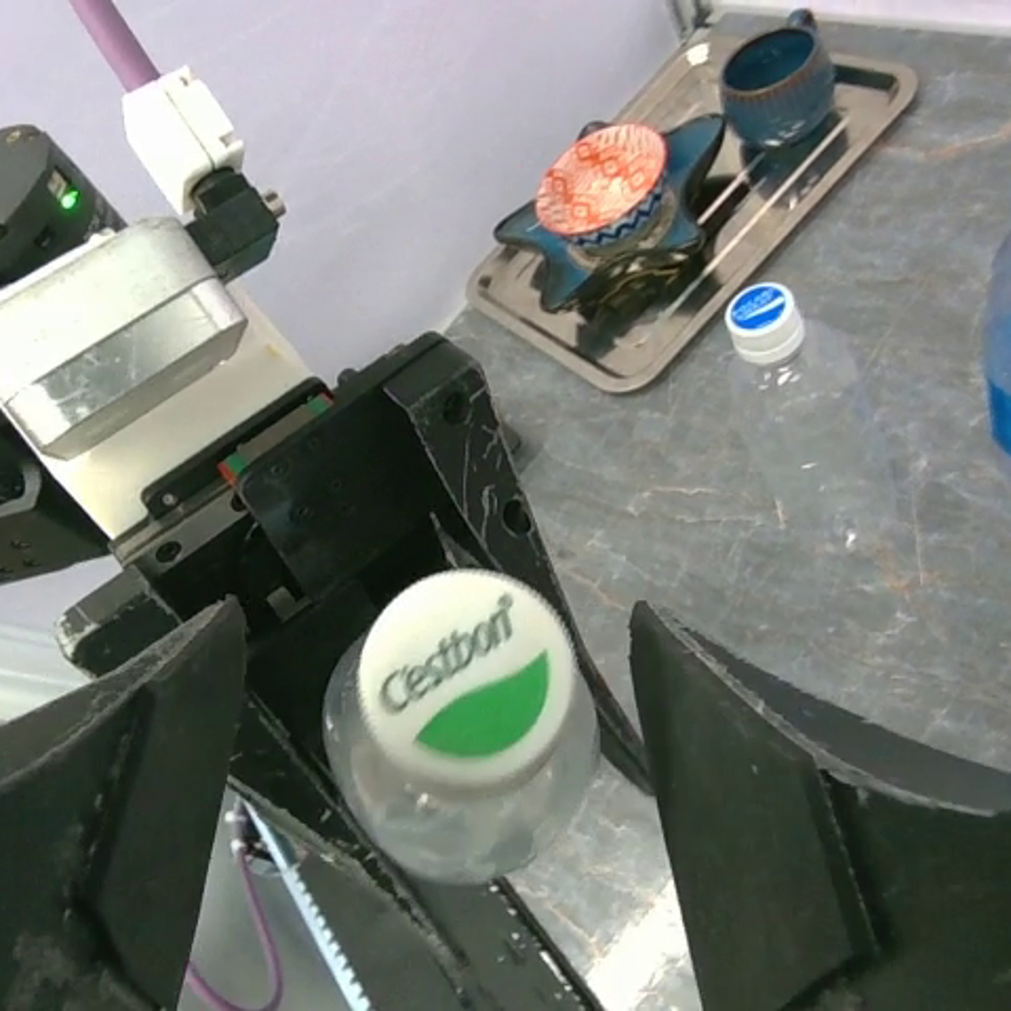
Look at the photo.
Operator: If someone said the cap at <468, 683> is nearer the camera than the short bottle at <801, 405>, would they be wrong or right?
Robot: right
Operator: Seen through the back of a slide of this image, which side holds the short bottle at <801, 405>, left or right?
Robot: left
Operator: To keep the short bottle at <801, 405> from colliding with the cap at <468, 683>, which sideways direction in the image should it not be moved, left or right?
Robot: left
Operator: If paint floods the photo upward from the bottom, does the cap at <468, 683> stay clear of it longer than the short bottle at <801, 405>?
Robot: no
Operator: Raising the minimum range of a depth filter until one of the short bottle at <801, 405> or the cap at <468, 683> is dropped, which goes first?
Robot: the cap
